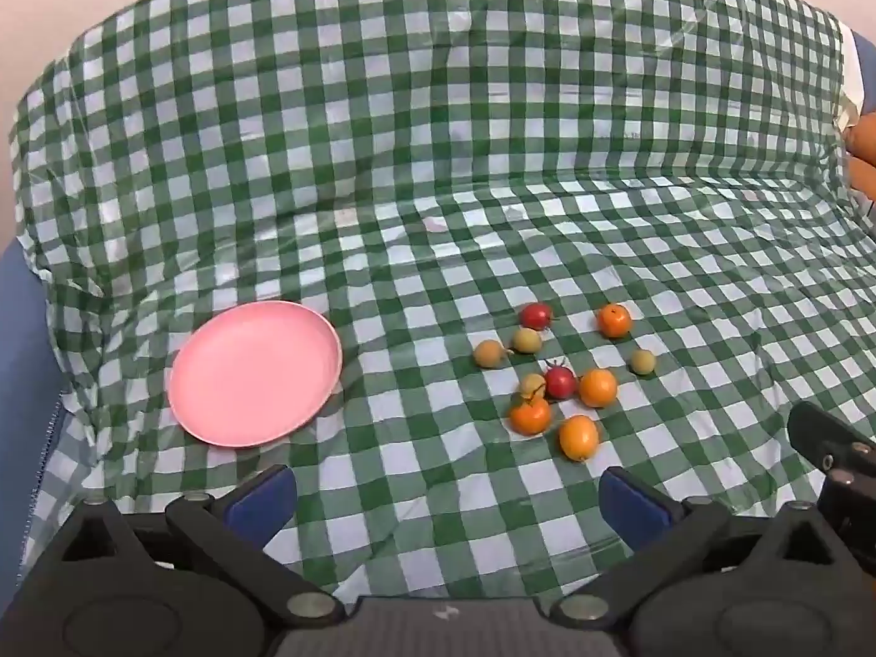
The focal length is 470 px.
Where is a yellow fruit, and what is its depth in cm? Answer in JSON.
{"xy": [579, 433], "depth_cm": 39.6}
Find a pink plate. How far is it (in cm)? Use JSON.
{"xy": [263, 365], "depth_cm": 48.9}
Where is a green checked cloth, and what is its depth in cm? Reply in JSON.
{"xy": [423, 140], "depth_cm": 63.5}
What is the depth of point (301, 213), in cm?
63.3
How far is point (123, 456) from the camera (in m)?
0.399
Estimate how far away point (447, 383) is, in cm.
47.1
